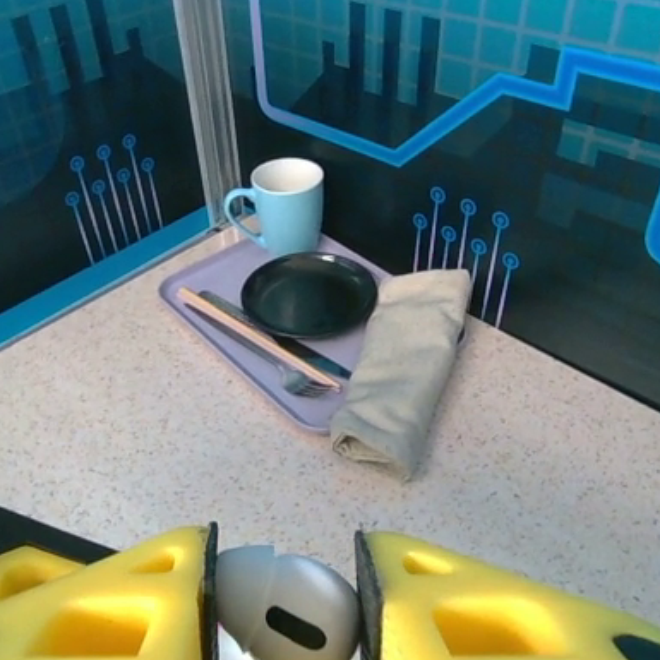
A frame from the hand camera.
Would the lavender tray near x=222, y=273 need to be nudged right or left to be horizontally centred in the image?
right

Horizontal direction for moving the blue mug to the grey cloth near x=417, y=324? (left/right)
right

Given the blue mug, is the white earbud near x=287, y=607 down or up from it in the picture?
down

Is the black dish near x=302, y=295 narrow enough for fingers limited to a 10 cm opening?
no

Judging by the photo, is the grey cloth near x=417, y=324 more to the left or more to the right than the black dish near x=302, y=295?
right

